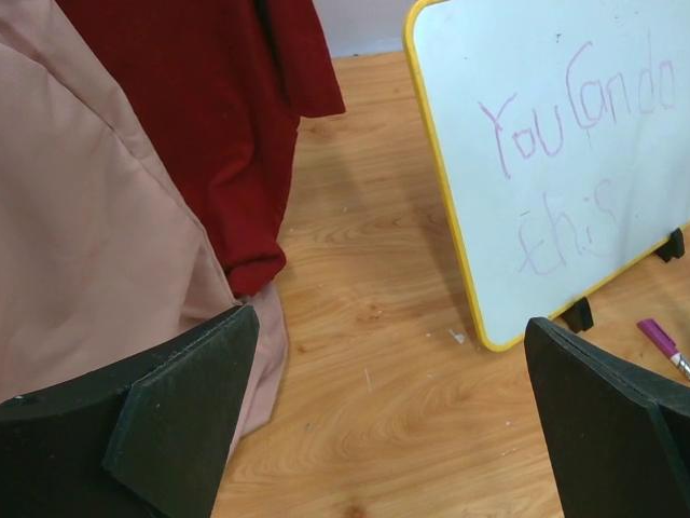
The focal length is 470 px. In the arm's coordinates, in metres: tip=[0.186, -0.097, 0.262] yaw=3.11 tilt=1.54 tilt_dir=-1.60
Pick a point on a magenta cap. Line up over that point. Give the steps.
Magenta cap: at (648, 326)
Going straight down, the gripper lands at: (370, 495)
Error right in the image ≈ 0.261 m
Error up in the image ≈ 0.156 m
Image right, in the arm's axes = (cos(yaw), sin(yaw)) = (cos(3.11), sin(3.11)) = (-1.000, 0.032)
Image up, in the arm's axes = (-sin(yaw), cos(yaw)) = (-0.032, -1.000)
Move = error right × image right + error up × image up = 0.261 × (-1.000, 0.032) + 0.156 × (-0.032, -1.000) = (-0.266, -0.148) m
Goal = tip + move = (0.186, -0.097) + (-0.266, -0.148) = (-0.080, -0.245) m
Distance to move = √((-0.266)² + (-0.148)²) = 0.304 m
Lined up to begin with (within 0.02 m)? 0.304 ≥ 0.02, so no
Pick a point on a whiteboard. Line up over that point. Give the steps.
Whiteboard: at (563, 85)
Going straight down, the gripper lands at: (370, 495)
Error right in the image ≈ 0.138 m
Error up in the image ≈ 0.268 m
Image right, in the arm's axes = (cos(yaw), sin(yaw)) = (cos(3.11), sin(3.11)) = (-1.000, 0.032)
Image up, in the arm's axes = (-sin(yaw), cos(yaw)) = (-0.032, -1.000)
Move = error right × image right + error up × image up = 0.138 × (-1.000, 0.032) + 0.268 × (-0.032, -1.000) = (-0.147, -0.264) m
Goal = tip + move = (0.186, -0.097) + (-0.147, -0.264) = (0.039, -0.361) m
Distance to move = √((-0.147)² + (-0.264)²) = 0.302 m
Lined up to begin with (within 0.02 m)? 0.302 ≥ 0.02, so no
